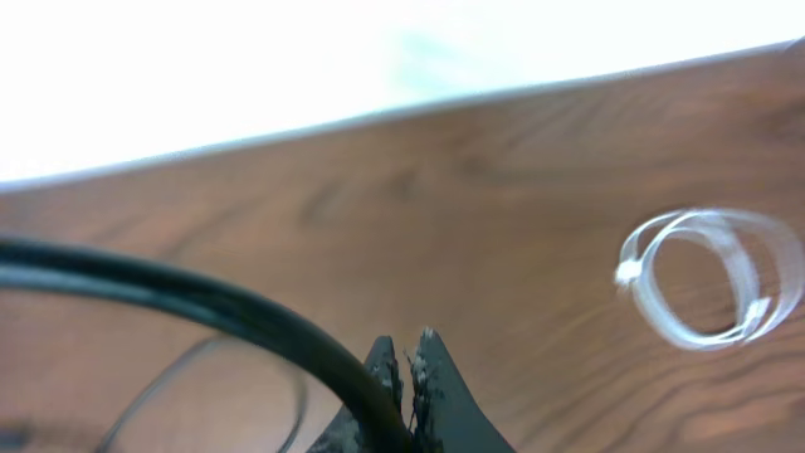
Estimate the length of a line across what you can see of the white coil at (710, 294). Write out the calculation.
True span ≈ 13.3 cm
Endpoints: (710, 209), (710, 349)
Span in the image = 349 − 209 = 140 px
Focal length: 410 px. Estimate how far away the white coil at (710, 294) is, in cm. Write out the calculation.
Depth = focal length × true span ÷ span in the image = 410 × 13.3 ÷ 140 = 39.0 cm
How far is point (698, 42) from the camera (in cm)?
41.2
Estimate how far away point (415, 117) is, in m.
0.420
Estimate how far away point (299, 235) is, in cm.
38.6
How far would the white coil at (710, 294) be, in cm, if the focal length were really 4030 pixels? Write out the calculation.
Depth = focal length × true span ÷ span in the image = 4030 × 13.3 ÷ 140 = 382.9 cm
